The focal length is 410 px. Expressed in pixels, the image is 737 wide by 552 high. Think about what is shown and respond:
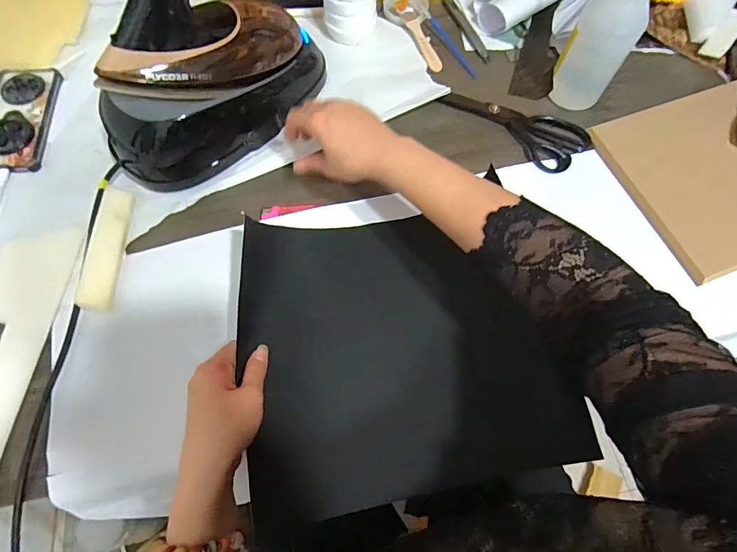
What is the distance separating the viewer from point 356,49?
0.627 metres

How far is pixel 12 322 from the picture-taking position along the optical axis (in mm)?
421

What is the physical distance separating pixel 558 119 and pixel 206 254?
0.499 meters

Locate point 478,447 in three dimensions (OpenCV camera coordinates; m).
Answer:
(0.110, 0.171, 0.408)

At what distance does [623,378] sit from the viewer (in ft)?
0.822

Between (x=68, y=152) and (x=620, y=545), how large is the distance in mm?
690

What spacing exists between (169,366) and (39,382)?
12.1 cm

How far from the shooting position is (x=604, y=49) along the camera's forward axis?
503 millimetres

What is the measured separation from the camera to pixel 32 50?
59.6 centimetres

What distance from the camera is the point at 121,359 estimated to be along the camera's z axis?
1.450 feet

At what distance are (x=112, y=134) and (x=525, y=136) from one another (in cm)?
51.5

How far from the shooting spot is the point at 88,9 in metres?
0.632

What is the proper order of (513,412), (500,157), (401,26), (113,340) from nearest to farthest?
(513,412) → (113,340) → (500,157) → (401,26)

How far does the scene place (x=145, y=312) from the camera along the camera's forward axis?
0.459 meters

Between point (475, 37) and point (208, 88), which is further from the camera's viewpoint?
point (475, 37)

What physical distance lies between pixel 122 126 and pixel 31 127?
0.560 feet

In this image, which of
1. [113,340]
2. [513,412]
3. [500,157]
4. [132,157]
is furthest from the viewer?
[500,157]

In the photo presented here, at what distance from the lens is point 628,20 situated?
0.469m

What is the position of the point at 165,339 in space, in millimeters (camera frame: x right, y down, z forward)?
(-222, 70, 456)

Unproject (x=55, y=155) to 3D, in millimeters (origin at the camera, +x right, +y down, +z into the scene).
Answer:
(-404, -156, 537)

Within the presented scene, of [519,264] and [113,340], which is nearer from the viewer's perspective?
[519,264]

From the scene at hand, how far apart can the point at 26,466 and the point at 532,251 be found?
19.62 inches

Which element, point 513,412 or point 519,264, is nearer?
point 519,264
